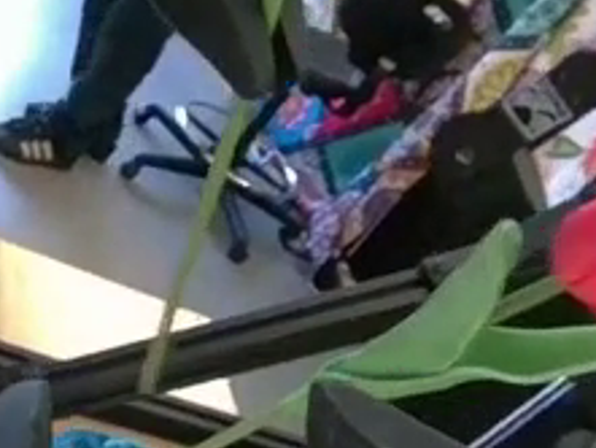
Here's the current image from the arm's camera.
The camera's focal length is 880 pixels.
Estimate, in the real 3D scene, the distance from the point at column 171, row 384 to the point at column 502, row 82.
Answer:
Roughly 8 ft in a straight line.
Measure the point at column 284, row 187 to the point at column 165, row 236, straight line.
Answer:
They're about 2 ft apart.
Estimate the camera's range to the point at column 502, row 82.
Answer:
9 ft or so.
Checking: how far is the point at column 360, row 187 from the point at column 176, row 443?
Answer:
Roughly 8 ft in a straight line.
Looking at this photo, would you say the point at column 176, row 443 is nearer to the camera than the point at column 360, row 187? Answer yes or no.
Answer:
yes
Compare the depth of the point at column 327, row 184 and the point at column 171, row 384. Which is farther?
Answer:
It would be the point at column 327, row 184.
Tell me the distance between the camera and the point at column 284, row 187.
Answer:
Somewhere near 10 ft.
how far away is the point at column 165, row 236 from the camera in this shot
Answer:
The camera is 8 ft from the point at column 165, row 236.
